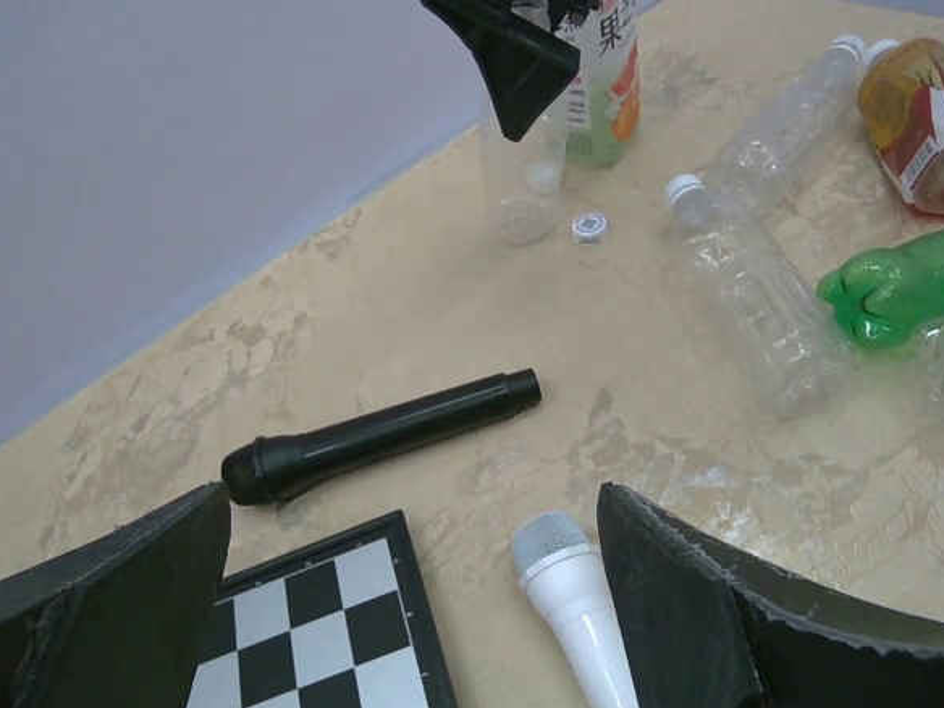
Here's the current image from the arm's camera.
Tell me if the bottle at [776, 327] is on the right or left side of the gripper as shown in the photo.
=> right
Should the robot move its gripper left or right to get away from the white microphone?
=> left
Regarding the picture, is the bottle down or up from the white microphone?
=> up
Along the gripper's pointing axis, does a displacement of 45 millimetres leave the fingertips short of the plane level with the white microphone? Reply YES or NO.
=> YES
